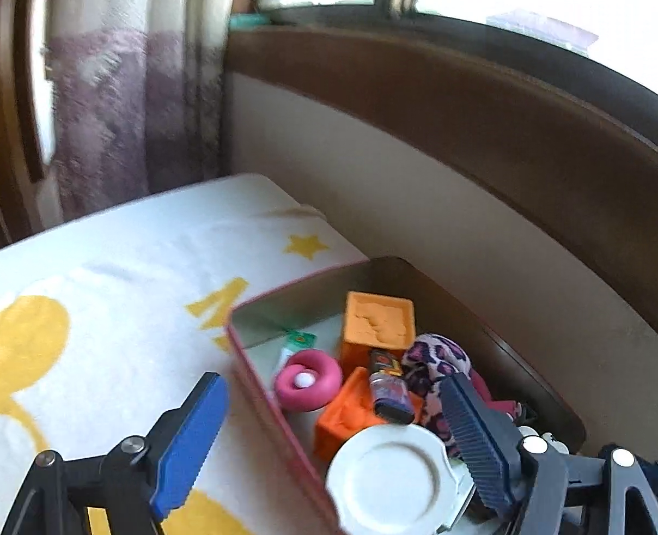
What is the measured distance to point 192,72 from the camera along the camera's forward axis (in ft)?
2.220

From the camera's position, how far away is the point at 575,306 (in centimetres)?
23.0

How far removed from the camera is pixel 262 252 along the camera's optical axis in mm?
390

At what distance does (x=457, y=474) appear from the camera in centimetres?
16.0

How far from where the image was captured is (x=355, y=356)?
0.765 ft

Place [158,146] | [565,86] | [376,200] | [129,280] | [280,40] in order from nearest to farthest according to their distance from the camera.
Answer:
[565,86], [129,280], [376,200], [280,40], [158,146]

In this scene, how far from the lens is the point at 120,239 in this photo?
1.289 feet

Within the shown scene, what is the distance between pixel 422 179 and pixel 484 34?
0.211 meters

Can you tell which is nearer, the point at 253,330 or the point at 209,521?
the point at 209,521

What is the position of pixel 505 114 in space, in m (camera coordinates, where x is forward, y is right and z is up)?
(0.239, 0.150, 0.134)

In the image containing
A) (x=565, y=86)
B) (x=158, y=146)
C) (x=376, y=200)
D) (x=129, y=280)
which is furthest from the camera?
(x=158, y=146)

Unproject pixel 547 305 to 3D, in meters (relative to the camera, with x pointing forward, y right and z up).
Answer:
(0.255, 0.198, -0.032)

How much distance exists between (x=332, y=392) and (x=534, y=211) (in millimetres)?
220

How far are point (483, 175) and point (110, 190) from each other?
27.40 inches

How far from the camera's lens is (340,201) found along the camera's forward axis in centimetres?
49.4

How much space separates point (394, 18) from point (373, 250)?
367mm

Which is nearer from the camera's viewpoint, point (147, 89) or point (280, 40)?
point (280, 40)

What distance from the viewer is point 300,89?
19.41 inches

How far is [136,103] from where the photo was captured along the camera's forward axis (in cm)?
56.4

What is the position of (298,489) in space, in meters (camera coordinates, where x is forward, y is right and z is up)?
(0.189, -0.021, -0.149)

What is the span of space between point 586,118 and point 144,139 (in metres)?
0.791

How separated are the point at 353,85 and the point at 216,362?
0.362 meters

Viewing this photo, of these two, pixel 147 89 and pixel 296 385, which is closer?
pixel 296 385
